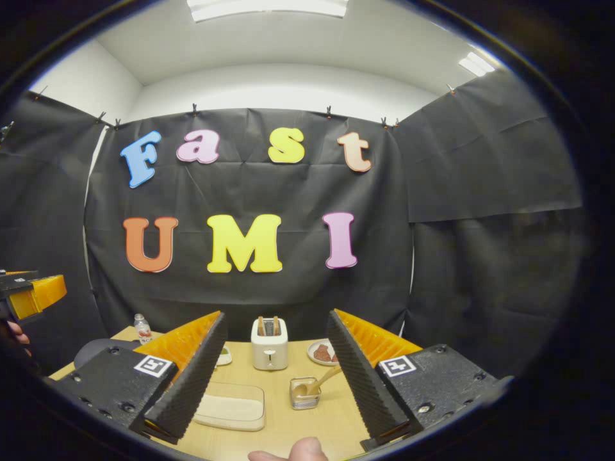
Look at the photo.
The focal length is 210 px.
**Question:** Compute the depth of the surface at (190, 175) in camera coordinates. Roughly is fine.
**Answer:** 898 millimetres

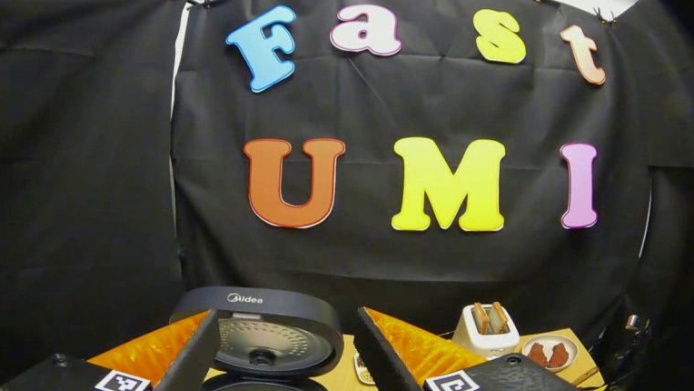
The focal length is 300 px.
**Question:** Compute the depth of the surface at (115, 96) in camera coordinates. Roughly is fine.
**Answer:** 604 millimetres

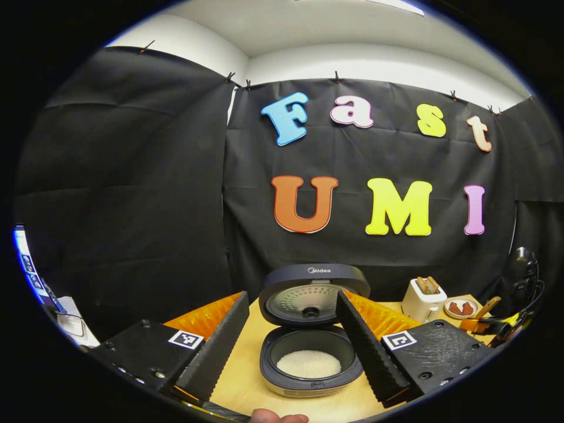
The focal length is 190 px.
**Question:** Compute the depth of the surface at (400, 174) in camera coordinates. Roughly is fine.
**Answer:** 717 millimetres

